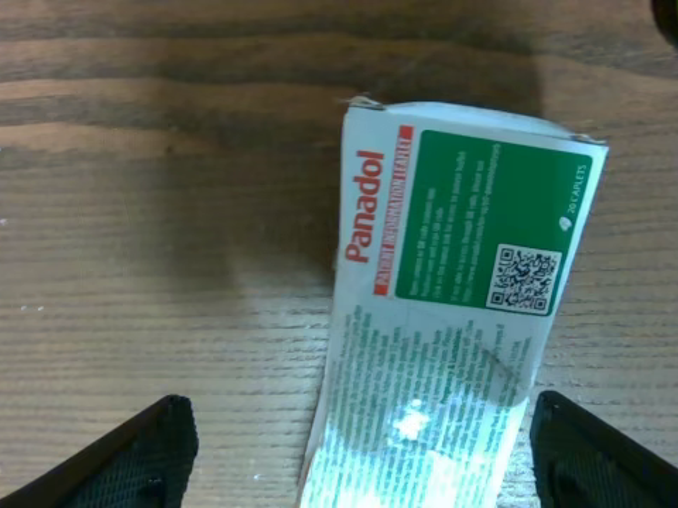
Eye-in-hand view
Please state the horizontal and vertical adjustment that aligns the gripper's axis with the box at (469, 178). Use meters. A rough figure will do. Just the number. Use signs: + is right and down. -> (0.02, -0.05)
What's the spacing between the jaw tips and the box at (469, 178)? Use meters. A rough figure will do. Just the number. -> 0.05
